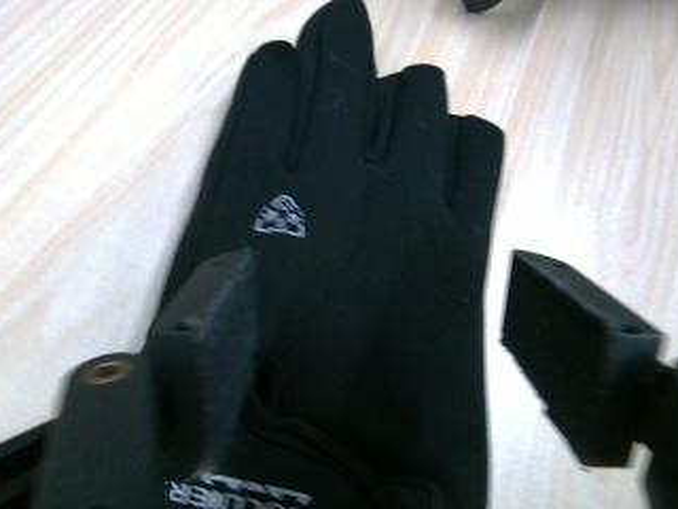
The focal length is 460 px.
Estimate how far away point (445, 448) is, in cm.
12.7
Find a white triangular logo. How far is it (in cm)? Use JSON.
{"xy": [280, 217], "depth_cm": 15.8}
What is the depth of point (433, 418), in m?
0.130
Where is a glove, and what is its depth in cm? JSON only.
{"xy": [352, 174], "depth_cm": 16.9}
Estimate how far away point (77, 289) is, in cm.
15.2
